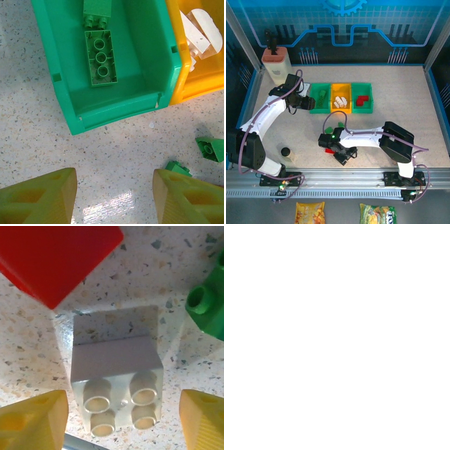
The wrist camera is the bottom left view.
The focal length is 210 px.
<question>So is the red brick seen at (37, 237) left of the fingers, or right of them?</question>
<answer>Left</answer>
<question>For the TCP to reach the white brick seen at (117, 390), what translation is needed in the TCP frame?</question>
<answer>0.002 metres left, 0.018 metres up, 0.012 metres back</answer>
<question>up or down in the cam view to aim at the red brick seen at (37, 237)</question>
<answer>Up</answer>
